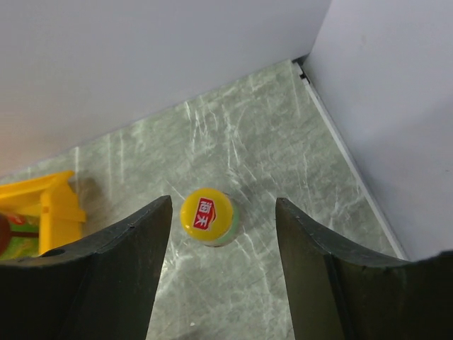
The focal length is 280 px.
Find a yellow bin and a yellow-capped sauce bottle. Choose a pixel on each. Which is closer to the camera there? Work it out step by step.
Yellow bin: at (46, 197), depth ≈ 28.7 cm
Yellow-capped sauce bottle: at (209, 216), depth ≈ 17.0 cm
Depths: 17.0 < 28.7
Closer to the camera: yellow-capped sauce bottle
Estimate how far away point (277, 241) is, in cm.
35.1
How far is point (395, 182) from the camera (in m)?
0.341
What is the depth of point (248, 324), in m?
0.332
